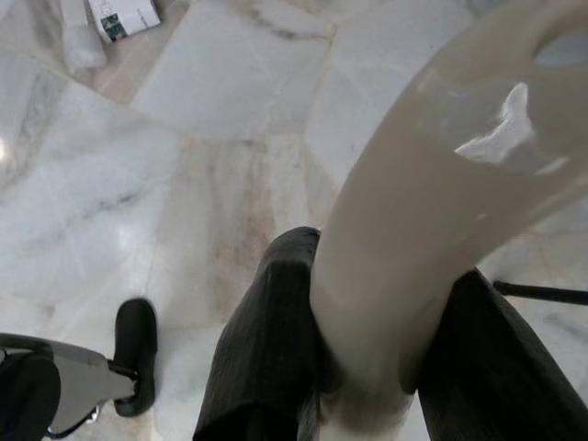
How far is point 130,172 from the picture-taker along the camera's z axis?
702 mm

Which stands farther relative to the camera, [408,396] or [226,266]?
[226,266]

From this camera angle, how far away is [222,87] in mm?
713

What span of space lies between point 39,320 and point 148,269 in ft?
0.729

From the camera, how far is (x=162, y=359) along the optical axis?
0.667 meters

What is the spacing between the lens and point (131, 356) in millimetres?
627

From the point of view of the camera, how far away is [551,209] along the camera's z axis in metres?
0.073

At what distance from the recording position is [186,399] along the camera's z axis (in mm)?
657

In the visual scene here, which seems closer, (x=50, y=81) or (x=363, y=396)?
(x=363, y=396)

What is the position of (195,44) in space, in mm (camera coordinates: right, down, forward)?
(-187, -337, 720)

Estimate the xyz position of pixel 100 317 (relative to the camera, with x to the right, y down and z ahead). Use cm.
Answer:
(-34.9, 18.3, 67.9)

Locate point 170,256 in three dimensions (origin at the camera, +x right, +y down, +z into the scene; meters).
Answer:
(-0.223, 0.073, 0.687)

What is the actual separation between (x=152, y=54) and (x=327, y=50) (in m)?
0.339

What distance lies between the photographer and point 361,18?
71.8 centimetres

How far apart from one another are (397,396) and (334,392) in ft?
0.046

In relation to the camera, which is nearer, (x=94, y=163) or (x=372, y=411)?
(x=372, y=411)

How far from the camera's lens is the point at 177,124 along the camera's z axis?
0.708 m

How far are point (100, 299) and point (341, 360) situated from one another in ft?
2.387

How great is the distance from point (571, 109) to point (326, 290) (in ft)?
0.171

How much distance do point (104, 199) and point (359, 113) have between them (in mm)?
510

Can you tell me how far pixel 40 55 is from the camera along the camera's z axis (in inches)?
28.65
